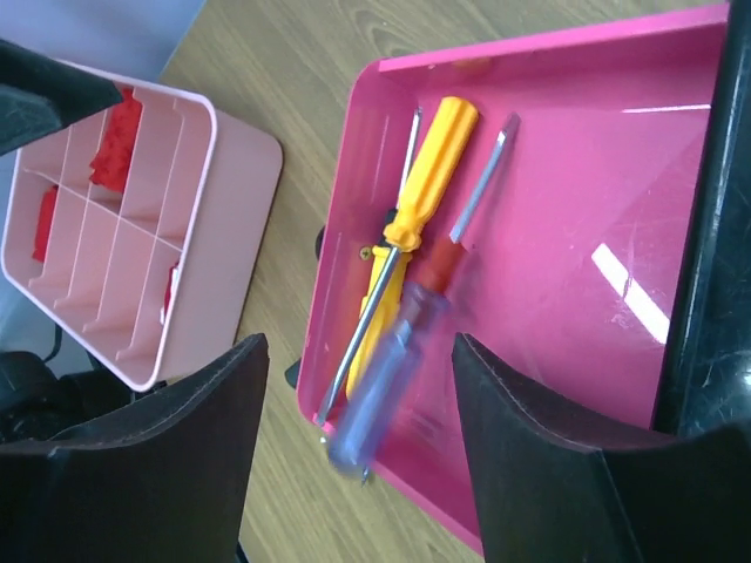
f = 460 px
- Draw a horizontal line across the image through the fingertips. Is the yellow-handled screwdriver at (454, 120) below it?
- no
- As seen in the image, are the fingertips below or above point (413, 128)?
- below
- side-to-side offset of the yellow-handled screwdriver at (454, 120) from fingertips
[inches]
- right: 1.5 in
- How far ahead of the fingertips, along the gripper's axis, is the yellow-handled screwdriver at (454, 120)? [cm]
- 9.3 cm
